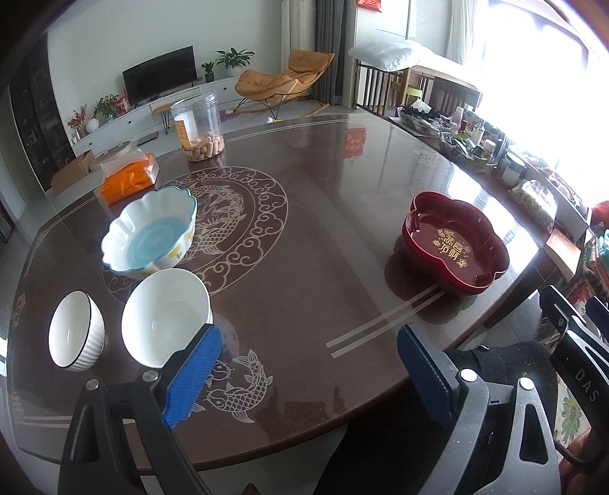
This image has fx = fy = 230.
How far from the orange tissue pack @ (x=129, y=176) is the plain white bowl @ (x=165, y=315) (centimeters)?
38.7 cm
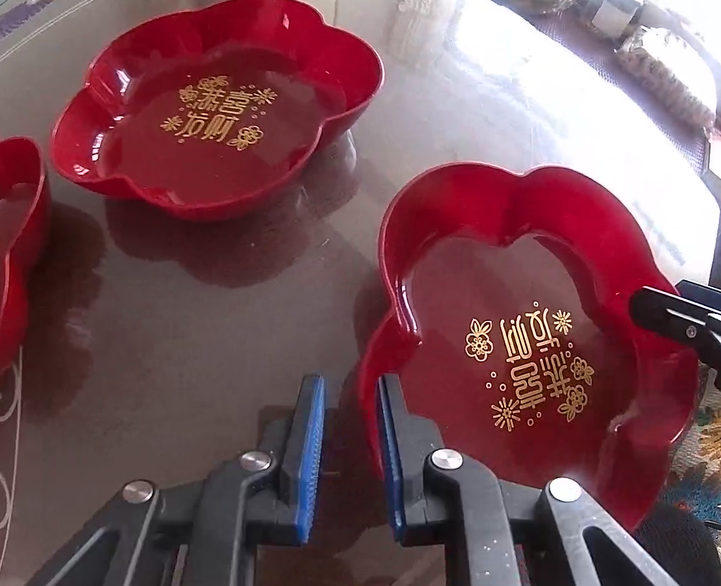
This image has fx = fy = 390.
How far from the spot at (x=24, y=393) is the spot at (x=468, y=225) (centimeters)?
23.8 cm
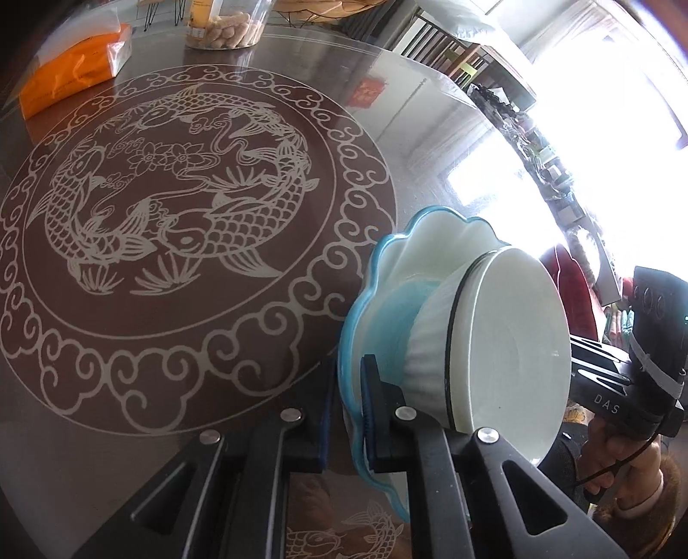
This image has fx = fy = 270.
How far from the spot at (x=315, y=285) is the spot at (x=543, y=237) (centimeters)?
43.0 cm
